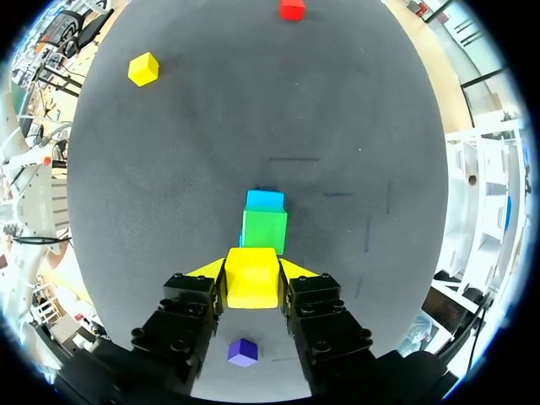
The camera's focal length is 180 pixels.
What depth does the camera see the point at <374, 194> at?
1. 17.5 cm
2. 25.4 cm
3. 12.1 cm
4. 36.8 cm
=> 1. 17.5 cm
Distance of the point at <376, 281> from the lens?
1. 10.2 cm
2. 18.4 cm
=> 2. 18.4 cm
For the log: distance between the point at <389, 141> and the point at <374, 194>?
1. 7.3 cm
2. 12.3 cm
=> 1. 7.3 cm
Is the point at <391, 189> more distant from the camera than 10 cm?
1. Yes
2. No
=> 1. Yes
From where this photo was taken, how far away is the point at <288, 180>?
1. 37.9 cm
2. 17.4 cm
3. 82.5 cm
4. 179.6 cm
=> 2. 17.4 cm
So how far away from us is the point at <326, 267> in this picture?
1. 26.9 cm
2. 18.1 cm
=> 2. 18.1 cm
camera to the point at <389, 141> distance pls
1. 8.0 cm
2. 17.0 cm
=> 2. 17.0 cm
